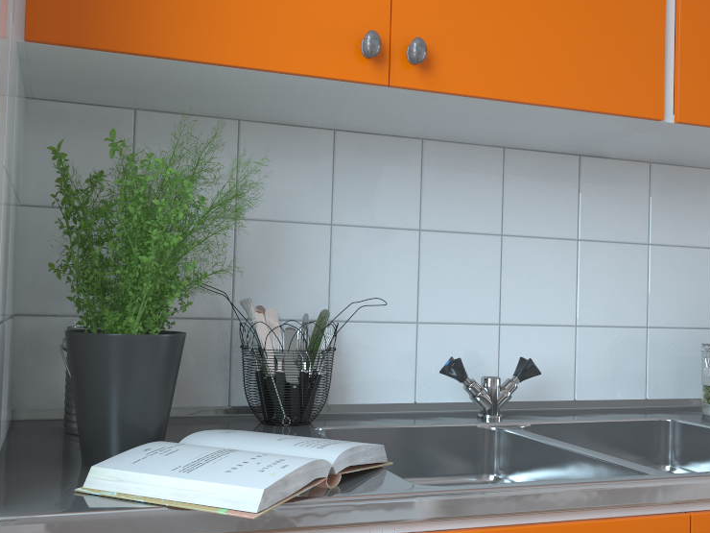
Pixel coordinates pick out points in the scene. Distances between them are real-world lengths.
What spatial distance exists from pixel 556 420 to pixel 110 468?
940 millimetres

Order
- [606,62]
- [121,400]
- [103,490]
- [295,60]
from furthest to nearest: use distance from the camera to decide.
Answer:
[606,62], [295,60], [121,400], [103,490]

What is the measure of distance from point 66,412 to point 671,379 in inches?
51.0

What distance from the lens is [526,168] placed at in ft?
5.89

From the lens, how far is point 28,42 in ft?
3.79

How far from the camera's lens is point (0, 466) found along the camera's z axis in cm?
106

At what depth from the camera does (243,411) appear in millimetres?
1575

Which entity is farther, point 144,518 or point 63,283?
point 63,283

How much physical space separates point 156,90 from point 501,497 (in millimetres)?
846

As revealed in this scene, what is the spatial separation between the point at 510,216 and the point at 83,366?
1005 mm

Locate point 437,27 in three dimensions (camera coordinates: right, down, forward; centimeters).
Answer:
(13, -38, 134)

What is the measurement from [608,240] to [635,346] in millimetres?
244

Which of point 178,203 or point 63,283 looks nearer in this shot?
point 178,203

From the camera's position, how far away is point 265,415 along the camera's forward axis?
145 cm

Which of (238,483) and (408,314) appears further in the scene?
(408,314)

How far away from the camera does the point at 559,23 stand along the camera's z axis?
1.41m

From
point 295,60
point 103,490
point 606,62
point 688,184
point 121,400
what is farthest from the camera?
point 688,184

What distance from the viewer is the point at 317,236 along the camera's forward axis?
164 cm

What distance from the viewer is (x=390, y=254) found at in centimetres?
169

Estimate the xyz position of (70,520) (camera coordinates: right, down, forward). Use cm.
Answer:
(-28, 25, 85)

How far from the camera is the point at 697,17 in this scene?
59.3 inches

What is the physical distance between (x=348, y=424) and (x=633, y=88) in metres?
0.76

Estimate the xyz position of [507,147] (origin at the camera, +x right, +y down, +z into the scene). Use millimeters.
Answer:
(320, -251, 1783)
